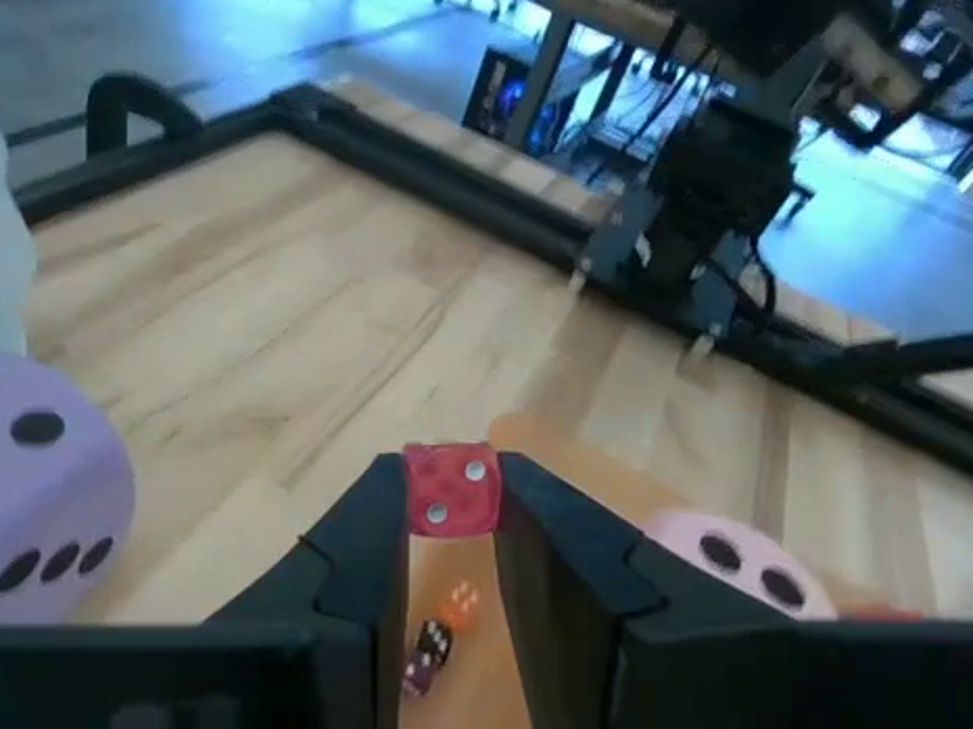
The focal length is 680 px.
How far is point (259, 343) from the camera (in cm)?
40.6
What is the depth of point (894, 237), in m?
3.100
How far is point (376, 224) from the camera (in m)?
0.543
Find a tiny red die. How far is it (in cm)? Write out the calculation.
Location: (452, 468)
Opposite edges: (451, 446), (455, 535)
Size in the image = √((455 - 451)² + (535 - 446)²) = 89 px
Actual size ≈ 1.3 cm
Distance from the camera = focal length · actual size / size in the image = 680 · 1.3 / 89 = 9.9 cm
